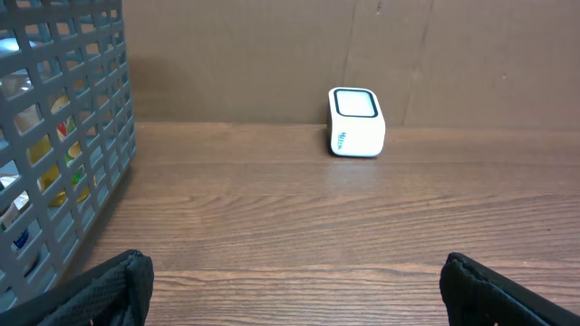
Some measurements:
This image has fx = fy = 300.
### Should the grey lattice basket at (x=67, y=32) be moved right or left so that it lands in the horizontal middle of the photo?
right

### With respect to the camera, is the white scanner at (x=355, y=114) moved farther or closer when it's brought to the grey lattice basket at (x=67, y=32)?
closer

### Is the white scanner at (x=355, y=114) too wide for a 9 inches grip? Return a boolean.
false

